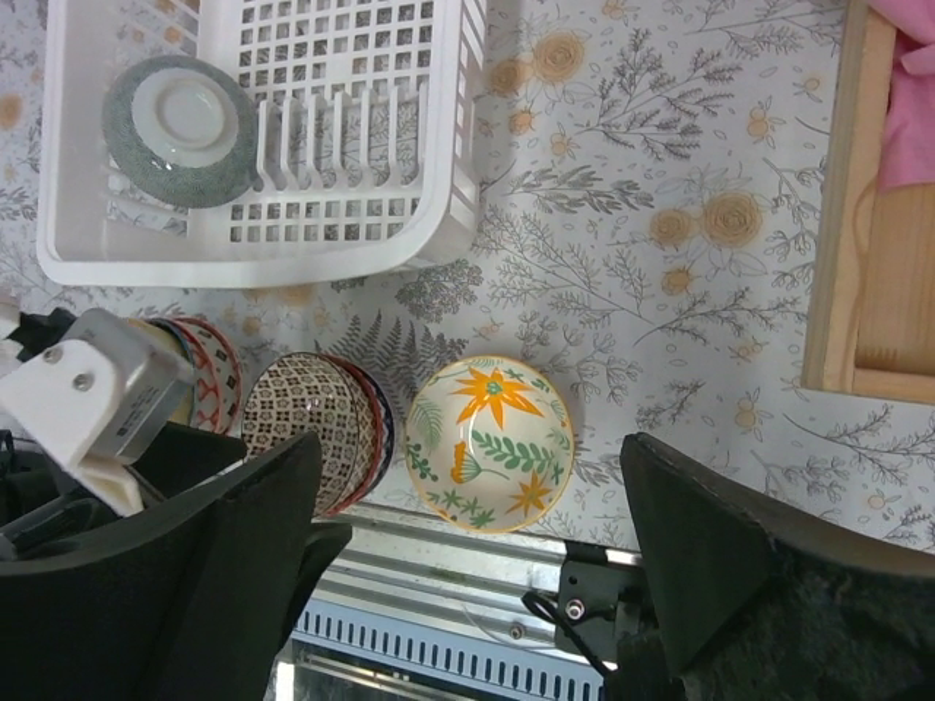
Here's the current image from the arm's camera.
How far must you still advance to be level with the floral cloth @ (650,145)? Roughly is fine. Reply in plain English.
Close to 31 centimeters.
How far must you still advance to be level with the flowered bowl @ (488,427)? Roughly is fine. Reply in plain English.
Close to 16 centimeters.
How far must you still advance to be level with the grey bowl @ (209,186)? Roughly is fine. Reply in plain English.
Close to 30 centimeters.
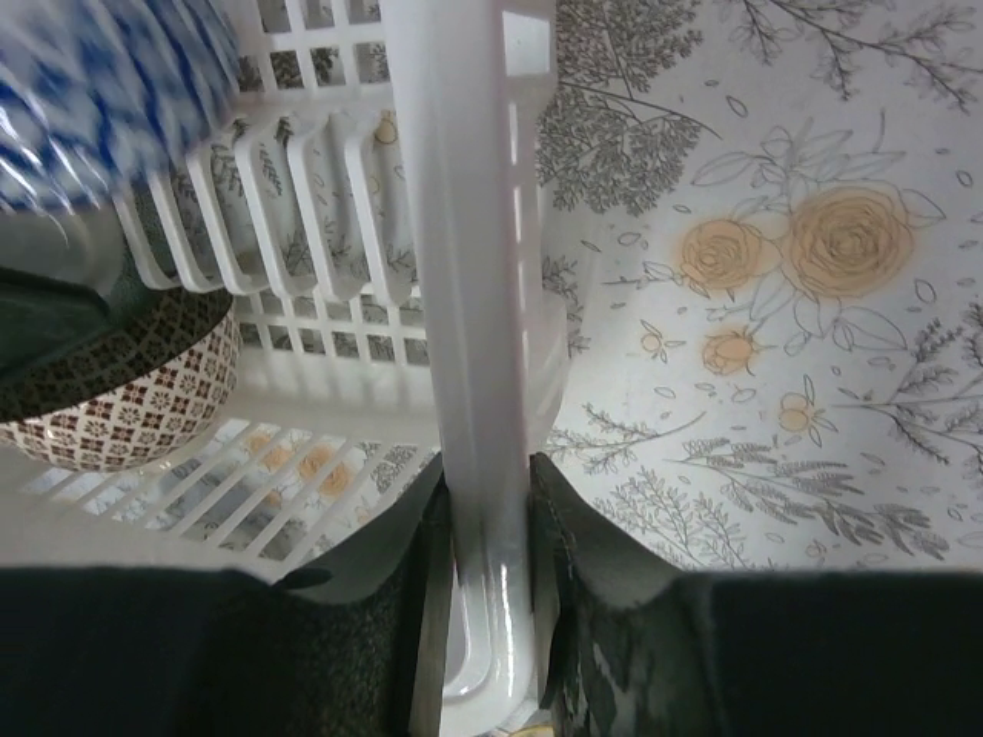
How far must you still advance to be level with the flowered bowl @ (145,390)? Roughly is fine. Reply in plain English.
Close to 7 centimeters.
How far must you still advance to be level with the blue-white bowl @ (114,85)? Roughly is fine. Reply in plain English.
Close to 8 centimeters.
